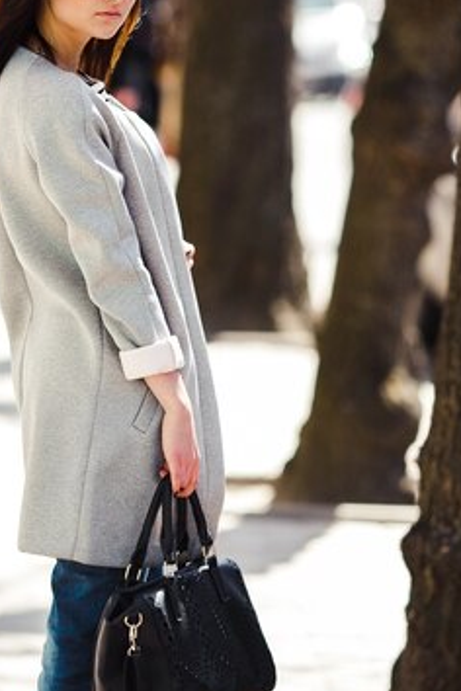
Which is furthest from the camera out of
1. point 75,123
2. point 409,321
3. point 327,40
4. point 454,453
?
point 327,40

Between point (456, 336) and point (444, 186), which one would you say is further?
point (444, 186)

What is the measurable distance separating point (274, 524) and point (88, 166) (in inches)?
193

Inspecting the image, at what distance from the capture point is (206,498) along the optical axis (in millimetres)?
4723

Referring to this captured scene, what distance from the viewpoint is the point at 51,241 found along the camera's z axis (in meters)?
4.64

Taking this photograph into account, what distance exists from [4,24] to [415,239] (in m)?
5.43

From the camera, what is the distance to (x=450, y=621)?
239 inches

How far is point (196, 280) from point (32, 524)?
942 cm

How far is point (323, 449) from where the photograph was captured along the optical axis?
389 inches

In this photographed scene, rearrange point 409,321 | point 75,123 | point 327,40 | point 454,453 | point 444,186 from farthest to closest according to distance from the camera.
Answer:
point 327,40 > point 444,186 > point 409,321 > point 454,453 > point 75,123

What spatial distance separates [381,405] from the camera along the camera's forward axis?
996cm

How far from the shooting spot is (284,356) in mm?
13419

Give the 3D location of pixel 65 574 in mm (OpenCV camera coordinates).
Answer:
(-305, 424, 4686)

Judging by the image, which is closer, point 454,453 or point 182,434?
point 182,434

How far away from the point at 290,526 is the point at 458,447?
3260 millimetres

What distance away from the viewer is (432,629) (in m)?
6.09

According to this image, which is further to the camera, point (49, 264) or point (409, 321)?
point (409, 321)

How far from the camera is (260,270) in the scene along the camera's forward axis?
14.2m

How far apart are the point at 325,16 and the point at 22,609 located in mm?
33362

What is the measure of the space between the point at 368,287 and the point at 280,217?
4.17 metres

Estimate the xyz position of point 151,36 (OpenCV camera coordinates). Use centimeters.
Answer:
(-45, -174, 1434)

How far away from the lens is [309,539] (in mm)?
9003

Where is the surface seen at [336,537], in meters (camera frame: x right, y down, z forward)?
(0.38, 0.69, 9.09)
